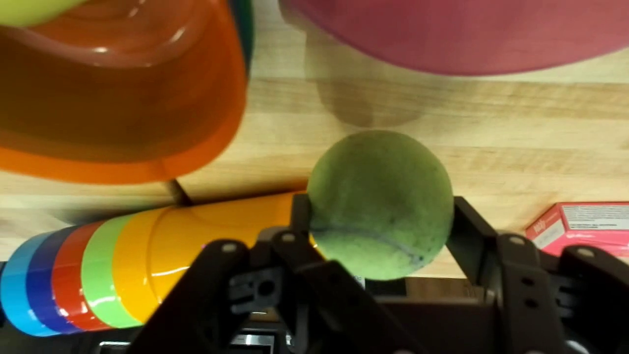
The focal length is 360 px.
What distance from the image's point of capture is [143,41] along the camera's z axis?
12.3cm

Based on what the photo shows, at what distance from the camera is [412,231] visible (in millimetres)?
143

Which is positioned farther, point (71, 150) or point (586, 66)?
point (586, 66)

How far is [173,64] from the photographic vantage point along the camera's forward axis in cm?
12.2

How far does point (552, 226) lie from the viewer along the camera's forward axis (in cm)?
27.2

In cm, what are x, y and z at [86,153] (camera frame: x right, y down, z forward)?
(-7.8, -0.8, 12.3)

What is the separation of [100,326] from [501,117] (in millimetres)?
305

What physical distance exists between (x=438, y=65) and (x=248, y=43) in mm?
49

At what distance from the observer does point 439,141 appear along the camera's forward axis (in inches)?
8.11

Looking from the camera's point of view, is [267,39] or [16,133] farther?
[267,39]

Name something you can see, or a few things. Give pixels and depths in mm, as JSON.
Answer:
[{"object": "worn green tennis ball", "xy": [380, 202], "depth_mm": 142}, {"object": "pink bowl", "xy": [467, 39], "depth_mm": 91}, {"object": "orange bowl", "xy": [196, 132], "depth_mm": 106}]

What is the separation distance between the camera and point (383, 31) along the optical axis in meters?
0.089

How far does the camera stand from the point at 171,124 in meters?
0.116

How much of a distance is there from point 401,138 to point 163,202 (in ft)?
0.690

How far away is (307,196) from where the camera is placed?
154 mm

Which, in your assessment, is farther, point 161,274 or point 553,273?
point 161,274

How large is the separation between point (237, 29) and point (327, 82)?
99 millimetres

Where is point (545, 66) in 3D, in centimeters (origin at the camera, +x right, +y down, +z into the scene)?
(5.8, -2.8, 9.0)
